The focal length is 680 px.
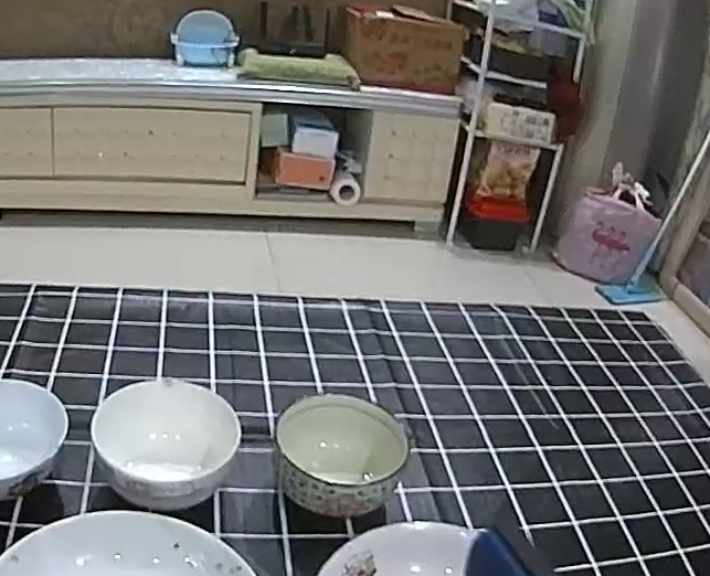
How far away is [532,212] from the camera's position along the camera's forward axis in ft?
6.930

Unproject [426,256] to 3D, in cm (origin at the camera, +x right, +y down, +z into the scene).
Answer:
(21.2, -9.2, 197.5)

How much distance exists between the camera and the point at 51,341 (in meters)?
0.620

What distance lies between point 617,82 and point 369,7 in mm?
800

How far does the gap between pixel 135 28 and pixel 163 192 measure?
1.821 ft

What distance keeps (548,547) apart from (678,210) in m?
1.840

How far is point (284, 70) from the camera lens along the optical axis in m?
1.844

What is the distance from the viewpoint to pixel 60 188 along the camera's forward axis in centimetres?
174.2

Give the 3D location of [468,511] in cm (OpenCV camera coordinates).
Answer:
(9.9, 17.8, 52.9)

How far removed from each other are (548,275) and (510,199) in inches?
10.06

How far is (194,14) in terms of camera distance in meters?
1.881

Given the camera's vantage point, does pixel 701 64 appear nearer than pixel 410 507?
No

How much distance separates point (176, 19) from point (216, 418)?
1.739 meters

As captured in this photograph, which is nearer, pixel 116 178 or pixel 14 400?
pixel 14 400

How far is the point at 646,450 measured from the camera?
638 mm

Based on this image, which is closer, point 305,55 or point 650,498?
point 650,498

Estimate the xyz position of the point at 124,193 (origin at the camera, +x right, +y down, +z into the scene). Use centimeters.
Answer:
(-63.6, -27.1, 180.3)

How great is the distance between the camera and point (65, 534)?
15.47 inches

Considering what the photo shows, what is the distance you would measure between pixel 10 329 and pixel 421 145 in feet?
4.999

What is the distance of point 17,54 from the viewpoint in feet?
6.015

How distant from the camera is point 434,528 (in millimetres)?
463
